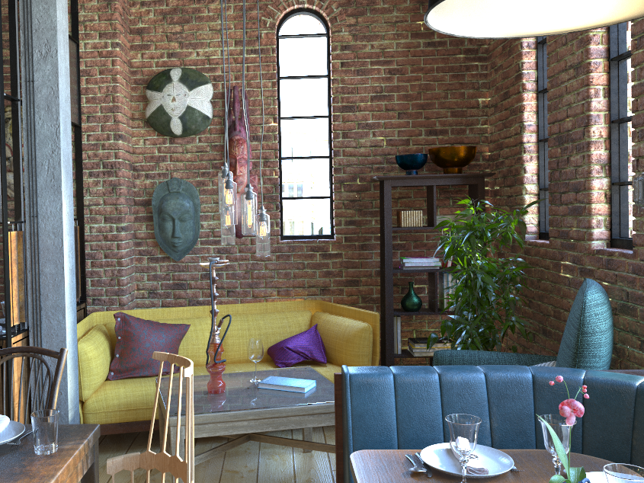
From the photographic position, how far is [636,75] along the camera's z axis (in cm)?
312

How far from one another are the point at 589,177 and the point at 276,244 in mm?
2284

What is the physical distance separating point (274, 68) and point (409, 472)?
3.63 metres

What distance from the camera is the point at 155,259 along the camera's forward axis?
505cm

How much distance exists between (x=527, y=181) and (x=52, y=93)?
117 inches

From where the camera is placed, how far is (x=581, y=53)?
3.63 meters

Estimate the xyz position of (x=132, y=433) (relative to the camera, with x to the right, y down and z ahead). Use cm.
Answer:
(-124, 127, 435)

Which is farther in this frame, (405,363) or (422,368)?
(405,363)

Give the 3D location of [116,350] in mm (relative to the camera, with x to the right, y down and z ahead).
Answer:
(-1329, 707, 4245)

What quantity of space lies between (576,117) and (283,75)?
2264 mm

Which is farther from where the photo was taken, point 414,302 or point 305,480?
point 414,302

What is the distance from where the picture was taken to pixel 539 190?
14.8 feet

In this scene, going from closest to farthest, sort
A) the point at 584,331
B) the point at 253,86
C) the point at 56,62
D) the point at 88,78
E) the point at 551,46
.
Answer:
the point at 584,331, the point at 56,62, the point at 551,46, the point at 88,78, the point at 253,86

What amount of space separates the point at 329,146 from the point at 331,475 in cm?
247

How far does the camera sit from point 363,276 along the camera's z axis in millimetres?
5161

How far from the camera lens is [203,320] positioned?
475 cm

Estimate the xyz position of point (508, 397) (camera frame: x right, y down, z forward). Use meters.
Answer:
(0.69, 0.58, 2.62)

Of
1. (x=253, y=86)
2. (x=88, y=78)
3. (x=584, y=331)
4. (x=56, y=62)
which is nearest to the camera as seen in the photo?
(x=584, y=331)

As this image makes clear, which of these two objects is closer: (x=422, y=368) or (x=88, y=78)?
(x=422, y=368)

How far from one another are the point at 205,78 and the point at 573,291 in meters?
2.87

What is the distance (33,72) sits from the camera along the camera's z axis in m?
3.46

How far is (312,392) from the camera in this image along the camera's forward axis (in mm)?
3496

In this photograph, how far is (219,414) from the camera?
124 inches
